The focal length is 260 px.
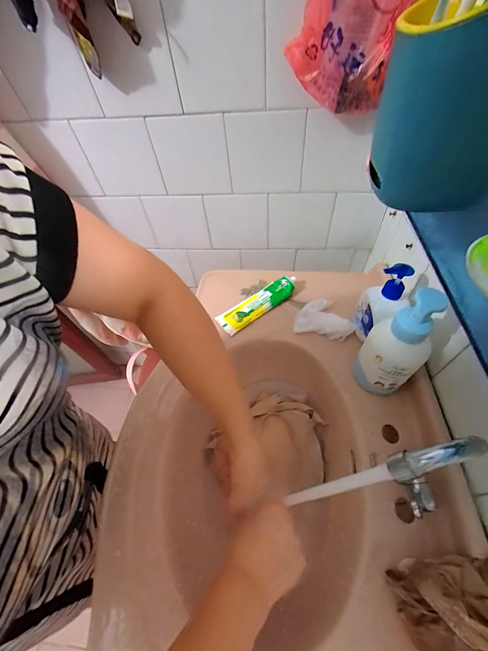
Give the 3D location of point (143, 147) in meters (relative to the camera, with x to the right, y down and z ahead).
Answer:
(-0.197, -0.355, 0.514)

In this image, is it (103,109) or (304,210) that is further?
(304,210)

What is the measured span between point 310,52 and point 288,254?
390 mm

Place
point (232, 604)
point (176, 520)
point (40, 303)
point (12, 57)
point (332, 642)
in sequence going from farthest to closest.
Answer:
point (12, 57) → point (176, 520) → point (332, 642) → point (232, 604) → point (40, 303)

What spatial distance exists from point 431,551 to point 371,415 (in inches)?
6.58

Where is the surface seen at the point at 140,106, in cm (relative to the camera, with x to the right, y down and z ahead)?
(-18.2, -39.0, 45.7)

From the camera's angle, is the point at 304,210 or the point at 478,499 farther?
the point at 304,210

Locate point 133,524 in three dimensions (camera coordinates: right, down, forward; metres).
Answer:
(-0.139, 0.250, 0.344)

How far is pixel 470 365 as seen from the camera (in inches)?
14.09

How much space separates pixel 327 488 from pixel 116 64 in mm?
671

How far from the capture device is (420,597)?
271mm

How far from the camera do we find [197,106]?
0.451m

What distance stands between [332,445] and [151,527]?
0.294 m

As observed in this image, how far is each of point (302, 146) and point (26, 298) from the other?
1.679ft

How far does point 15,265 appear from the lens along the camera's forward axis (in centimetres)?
19.4

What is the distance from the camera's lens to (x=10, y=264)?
19.1 cm

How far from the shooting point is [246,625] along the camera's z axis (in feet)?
0.805

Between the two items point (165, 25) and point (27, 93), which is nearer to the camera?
point (165, 25)

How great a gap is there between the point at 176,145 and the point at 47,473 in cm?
55.1

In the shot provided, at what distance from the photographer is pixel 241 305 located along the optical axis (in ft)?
1.817

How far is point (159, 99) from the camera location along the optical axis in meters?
0.447

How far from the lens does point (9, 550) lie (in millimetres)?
198

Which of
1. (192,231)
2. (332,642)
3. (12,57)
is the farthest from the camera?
(192,231)
